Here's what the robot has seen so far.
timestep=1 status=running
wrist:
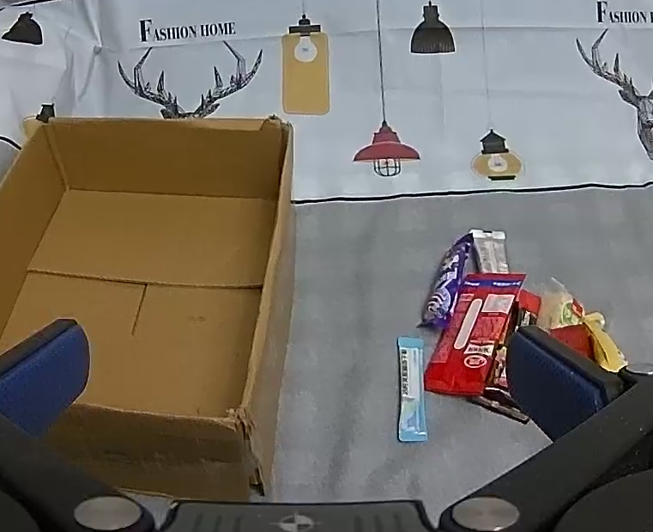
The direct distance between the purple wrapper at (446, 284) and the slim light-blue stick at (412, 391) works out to 12 cm.
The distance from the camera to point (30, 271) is 63 cm.
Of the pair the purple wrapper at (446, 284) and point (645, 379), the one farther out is the purple wrapper at (446, 284).
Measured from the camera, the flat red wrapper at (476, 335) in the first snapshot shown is 58 cm away.
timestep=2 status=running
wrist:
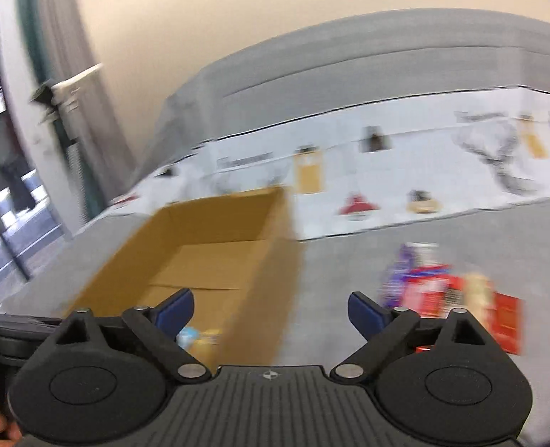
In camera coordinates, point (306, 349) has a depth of 32 cm.
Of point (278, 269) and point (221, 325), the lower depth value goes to point (221, 325).
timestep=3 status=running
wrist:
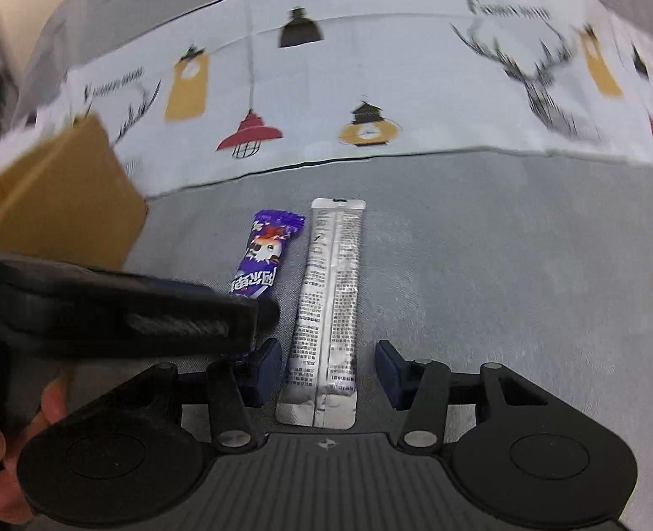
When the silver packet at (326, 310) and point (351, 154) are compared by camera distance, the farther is point (351, 154).
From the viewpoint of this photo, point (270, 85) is 34 cm away.
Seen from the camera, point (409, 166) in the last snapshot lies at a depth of 26 cm.
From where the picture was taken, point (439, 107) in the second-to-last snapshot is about 50 cm away.
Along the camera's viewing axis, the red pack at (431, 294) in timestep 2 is 28 cm out.
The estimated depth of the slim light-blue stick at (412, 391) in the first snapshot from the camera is 57 cm.
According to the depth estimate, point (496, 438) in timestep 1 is 53 cm from the camera.
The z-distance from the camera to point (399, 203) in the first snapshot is 74 cm.
